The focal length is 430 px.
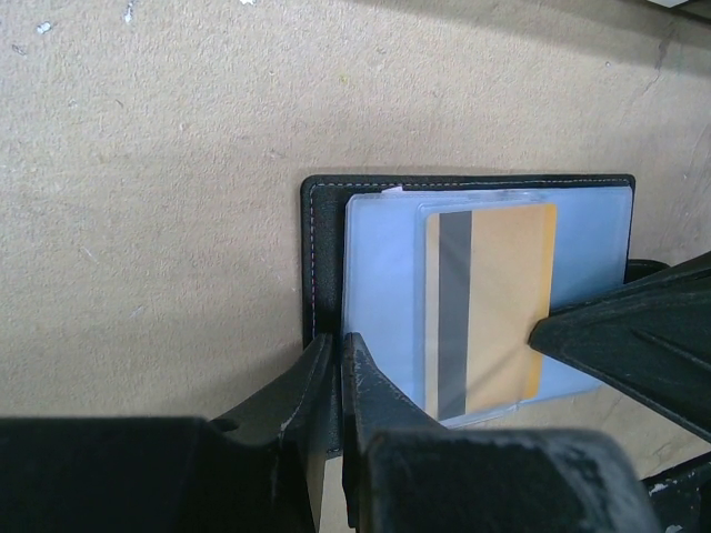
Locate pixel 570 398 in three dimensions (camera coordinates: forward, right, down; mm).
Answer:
(214, 105, 64)

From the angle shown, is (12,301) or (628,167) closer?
(12,301)

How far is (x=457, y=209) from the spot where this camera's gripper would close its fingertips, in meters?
0.064

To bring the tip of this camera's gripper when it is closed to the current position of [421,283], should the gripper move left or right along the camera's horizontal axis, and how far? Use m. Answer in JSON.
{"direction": "right", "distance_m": 0.030}

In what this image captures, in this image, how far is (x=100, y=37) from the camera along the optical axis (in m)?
0.113

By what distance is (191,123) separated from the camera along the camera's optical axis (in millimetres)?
125

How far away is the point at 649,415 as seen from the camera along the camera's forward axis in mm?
245

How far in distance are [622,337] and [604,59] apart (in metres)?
0.118

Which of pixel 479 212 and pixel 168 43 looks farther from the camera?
pixel 479 212

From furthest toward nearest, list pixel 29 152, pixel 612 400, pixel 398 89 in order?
pixel 612 400 → pixel 398 89 → pixel 29 152

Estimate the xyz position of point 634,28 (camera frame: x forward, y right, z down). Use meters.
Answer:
(0.187, 0.120, -0.106)

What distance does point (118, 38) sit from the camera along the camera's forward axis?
0.375 feet

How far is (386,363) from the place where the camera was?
6.23 inches

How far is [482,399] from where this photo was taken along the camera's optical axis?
18.0cm

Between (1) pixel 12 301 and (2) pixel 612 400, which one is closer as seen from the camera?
(1) pixel 12 301

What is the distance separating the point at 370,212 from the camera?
145 mm

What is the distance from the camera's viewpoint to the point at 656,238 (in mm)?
219

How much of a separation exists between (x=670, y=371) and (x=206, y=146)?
0.583ft

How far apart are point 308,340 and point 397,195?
5.8 cm

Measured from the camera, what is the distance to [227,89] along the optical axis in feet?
0.417

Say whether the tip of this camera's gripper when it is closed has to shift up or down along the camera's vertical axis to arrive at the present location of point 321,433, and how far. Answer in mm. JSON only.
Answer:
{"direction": "down", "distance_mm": 19}

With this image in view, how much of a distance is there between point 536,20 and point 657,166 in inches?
3.92

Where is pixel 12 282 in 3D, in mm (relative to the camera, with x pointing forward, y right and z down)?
(115, -94, 3)

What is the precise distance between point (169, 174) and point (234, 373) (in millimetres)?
66

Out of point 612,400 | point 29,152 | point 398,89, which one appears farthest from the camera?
point 612,400

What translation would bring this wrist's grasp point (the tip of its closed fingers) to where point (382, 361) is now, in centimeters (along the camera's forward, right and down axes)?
(0.9, 1.6, 0.8)

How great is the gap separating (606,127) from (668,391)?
11.4cm
